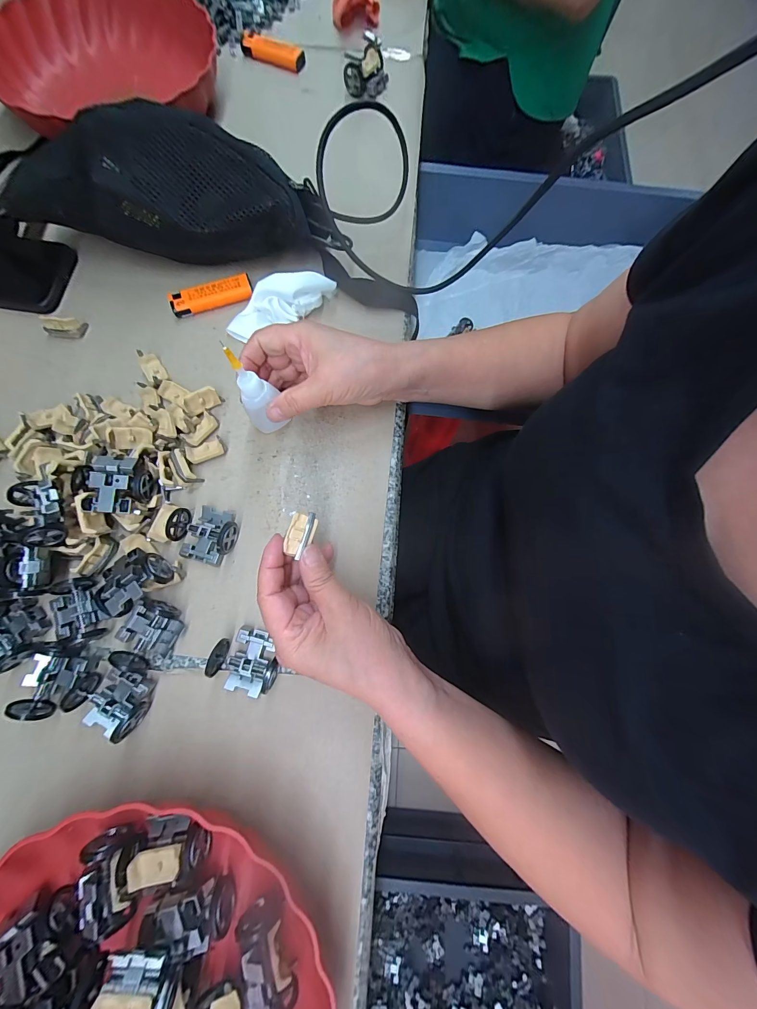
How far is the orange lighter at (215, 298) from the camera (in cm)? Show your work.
Edge pixels: (170, 307), (251, 284)
Physical size ≈ 8.5 cm
Size in the image = √((251 − 170)² + (307 − 284)²) = 84 px
Focal length ≈ 340 px
Distance = focal length × physical size ÷ size in the image = 340 × 8.5 ÷ 84 = 34.4 cm
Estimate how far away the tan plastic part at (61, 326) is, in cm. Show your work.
Edge pixels: (40, 321), (88, 327)
Physical size ≈ 4.8 cm
Size in the image = √((88 − 40)² + (327 − 321)²) = 48 px
Distance = focal length × physical size ÷ size in the image = 340 × 4.8 ÷ 48 = 34.0 cm
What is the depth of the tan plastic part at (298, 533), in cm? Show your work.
Edge pixels: (311, 513), (292, 559)
Physical size ≈ 3.4 cm
Size in the image = √((311 − 292)² + (559 − 513)²) = 50 px
Distance = focal length × physical size ÷ size in the image = 340 × 3.4 ÷ 50 = 23.1 cm
